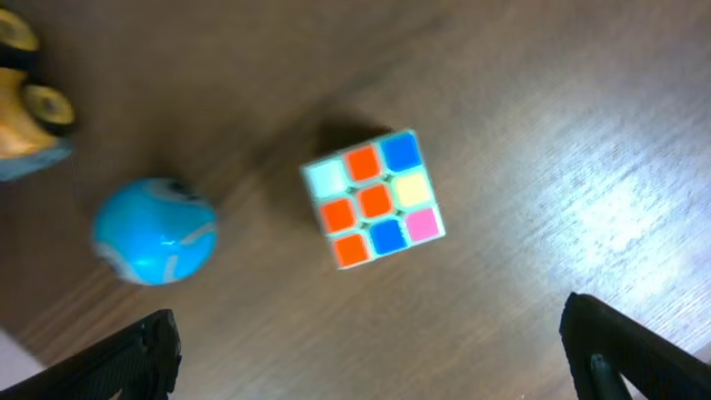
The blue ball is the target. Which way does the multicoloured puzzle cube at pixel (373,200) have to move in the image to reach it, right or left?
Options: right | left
left
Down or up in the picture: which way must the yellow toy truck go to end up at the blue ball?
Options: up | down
down
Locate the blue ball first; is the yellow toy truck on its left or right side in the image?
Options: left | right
left
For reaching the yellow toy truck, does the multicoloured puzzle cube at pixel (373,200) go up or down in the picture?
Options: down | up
up
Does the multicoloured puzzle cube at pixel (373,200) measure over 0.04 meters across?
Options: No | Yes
Yes
